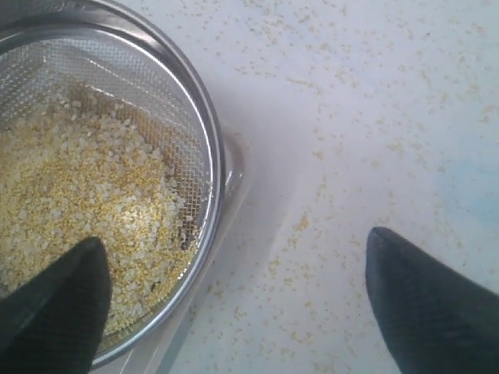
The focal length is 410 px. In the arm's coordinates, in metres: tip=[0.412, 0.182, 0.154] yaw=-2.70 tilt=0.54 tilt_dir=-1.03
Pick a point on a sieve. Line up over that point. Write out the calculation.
Sieve: pixel (35, 45)
Where the gripper would land: (238, 249)
Offset right in the picture ≈ -0.130 m
Offset up in the picture ≈ 0.125 m
Picture right, in the arm's axes = (cos(yaw), sin(yaw)) = (cos(-2.70), sin(-2.70)) = (-0.904, -0.427)
Picture up, in the arm's axes = (-sin(yaw), cos(yaw)) = (0.427, -0.904)
Move = offset right · picture right + offset up · picture up = -0.130 · (-0.904, -0.427) + 0.125 · (0.427, -0.904) = (0.171, -0.057) m
Target = tip + move = (0.412, 0.182) + (0.171, -0.057) = (0.583, 0.125) m
Length of the move = √(0.171² + (-0.057)²) = 0.180 m
Lined up before the move (within 0.02 m)? 0.180 ≥ 0.02, so no
